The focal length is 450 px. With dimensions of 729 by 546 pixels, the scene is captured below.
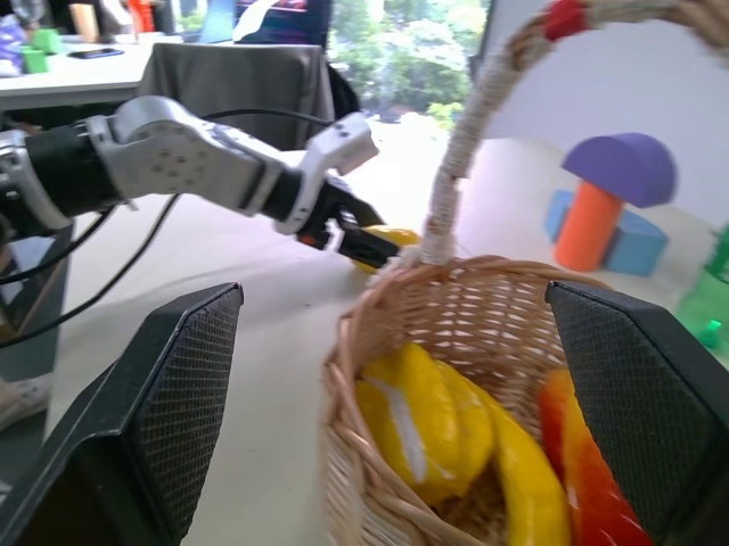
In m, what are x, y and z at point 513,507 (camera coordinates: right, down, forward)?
(0.074, 0.114, 0.214)

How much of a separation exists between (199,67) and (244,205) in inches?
28.86

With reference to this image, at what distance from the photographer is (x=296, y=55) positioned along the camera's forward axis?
3.181ft

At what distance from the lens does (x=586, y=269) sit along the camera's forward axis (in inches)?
19.36

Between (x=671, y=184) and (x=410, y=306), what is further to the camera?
(x=671, y=184)

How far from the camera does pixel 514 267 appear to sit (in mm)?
285

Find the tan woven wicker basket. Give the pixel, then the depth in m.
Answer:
[456,331], 0.306 m

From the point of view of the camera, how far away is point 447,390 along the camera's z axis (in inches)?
9.42

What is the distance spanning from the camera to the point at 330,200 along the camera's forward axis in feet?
1.239

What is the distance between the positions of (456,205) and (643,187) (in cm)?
26.6

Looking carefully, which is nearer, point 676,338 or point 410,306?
point 676,338

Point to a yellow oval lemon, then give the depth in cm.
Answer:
(392, 238), 41.0 cm

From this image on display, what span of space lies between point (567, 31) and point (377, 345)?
180mm

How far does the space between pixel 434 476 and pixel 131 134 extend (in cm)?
26.7

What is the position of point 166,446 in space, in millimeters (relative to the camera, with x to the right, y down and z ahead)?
(-27, 25, 63)

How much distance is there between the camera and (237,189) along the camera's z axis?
0.341 m

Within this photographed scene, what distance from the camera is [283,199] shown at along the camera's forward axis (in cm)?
35.8

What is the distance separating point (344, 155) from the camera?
35.8cm

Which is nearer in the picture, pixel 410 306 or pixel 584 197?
pixel 410 306
